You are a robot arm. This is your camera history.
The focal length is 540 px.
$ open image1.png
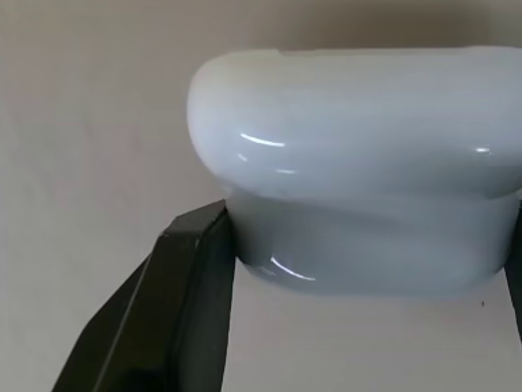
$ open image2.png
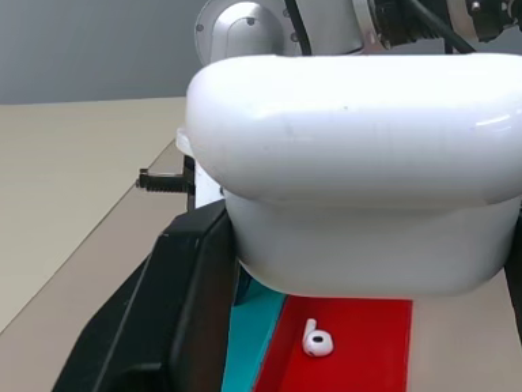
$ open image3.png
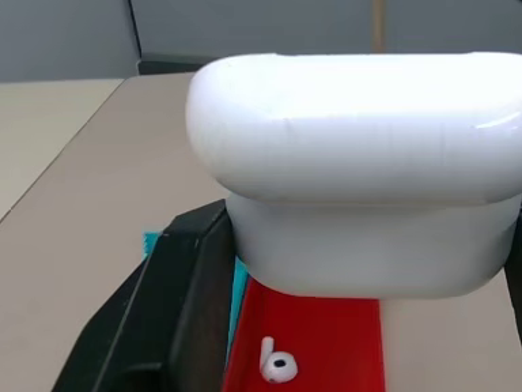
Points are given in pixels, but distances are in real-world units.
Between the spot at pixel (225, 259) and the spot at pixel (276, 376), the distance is 17.7 cm.
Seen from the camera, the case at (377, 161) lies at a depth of 7.0 cm.
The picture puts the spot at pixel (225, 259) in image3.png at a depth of 9.1 cm.
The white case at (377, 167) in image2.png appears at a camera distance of 7.3 cm.
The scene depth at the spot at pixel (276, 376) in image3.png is 25.2 cm.
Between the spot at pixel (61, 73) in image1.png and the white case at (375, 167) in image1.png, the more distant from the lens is the spot at pixel (61, 73) in image1.png.
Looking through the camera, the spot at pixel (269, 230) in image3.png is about 8.8 cm away.
